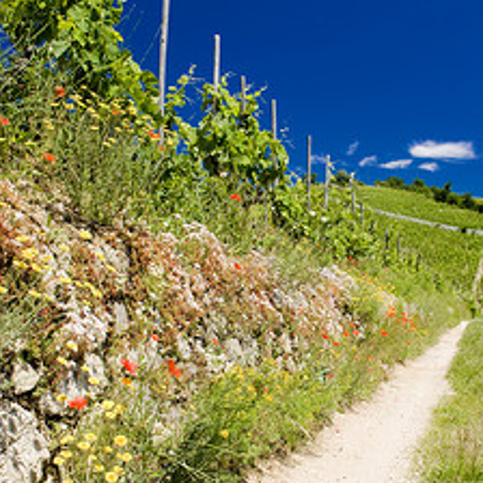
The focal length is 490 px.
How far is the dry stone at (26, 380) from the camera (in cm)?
261.7
